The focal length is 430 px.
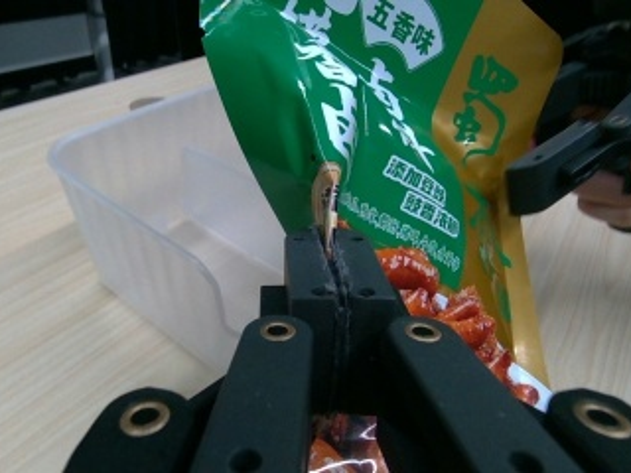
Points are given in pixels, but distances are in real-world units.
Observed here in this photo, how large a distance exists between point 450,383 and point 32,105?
1.642 feet

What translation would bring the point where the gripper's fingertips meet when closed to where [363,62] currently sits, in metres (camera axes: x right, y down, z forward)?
(0.016, -0.071, 0.043)

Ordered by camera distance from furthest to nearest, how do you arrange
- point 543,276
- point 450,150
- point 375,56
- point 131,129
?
point 543,276, point 131,129, point 450,150, point 375,56

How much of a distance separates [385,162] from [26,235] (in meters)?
0.259

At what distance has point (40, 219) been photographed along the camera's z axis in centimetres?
29.4

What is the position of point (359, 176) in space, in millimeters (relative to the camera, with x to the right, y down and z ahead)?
(14, -19, 141)

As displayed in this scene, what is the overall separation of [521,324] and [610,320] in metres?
0.178

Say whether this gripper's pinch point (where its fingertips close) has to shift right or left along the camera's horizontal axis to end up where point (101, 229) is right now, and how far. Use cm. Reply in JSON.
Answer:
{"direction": "left", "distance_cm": 10.7}

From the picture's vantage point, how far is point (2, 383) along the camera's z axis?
0.203 meters

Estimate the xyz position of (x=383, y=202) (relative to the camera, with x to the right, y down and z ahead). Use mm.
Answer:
(23, -12, 148)

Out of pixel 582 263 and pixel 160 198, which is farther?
pixel 582 263

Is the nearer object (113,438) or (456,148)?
(113,438)

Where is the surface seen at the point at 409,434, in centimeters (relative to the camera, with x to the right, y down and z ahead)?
(1.4, 3.1, 6.7)

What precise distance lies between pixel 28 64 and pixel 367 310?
1901 mm

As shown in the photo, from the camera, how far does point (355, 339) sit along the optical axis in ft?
0.253

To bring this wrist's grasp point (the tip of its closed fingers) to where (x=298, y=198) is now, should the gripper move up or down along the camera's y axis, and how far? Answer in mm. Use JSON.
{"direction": "up", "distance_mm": 19}

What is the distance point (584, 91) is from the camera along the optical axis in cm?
21.9

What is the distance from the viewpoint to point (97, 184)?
233 millimetres

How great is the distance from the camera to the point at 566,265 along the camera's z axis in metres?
0.347

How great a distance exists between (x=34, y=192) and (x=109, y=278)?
13.7cm

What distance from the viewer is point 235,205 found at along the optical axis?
0.281 metres

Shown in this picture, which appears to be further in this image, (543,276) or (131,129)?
(543,276)

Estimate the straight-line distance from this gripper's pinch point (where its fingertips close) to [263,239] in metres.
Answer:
0.175

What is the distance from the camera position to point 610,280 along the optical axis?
1.115ft

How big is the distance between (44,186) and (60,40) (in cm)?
157.8

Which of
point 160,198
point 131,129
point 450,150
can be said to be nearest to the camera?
point 450,150

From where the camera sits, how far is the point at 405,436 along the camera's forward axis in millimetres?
68
